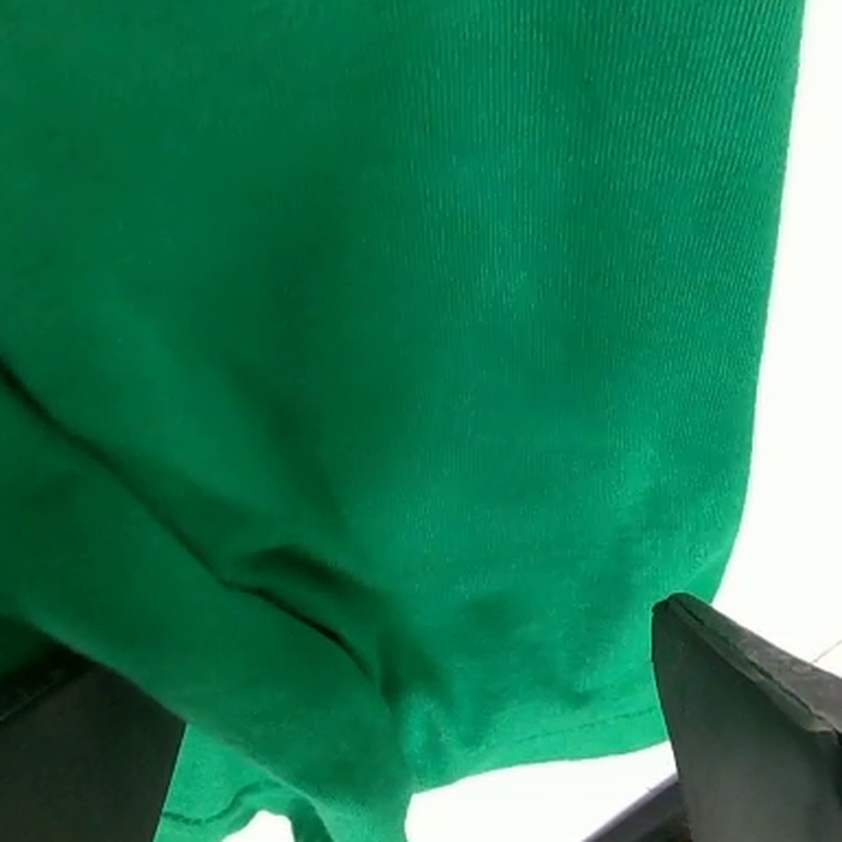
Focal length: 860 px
**Question:** I need the distance from the fingertips to the green cloth seen at (263, 335).
A: 6.2 cm
B: 8.9 cm
**Answer:** A

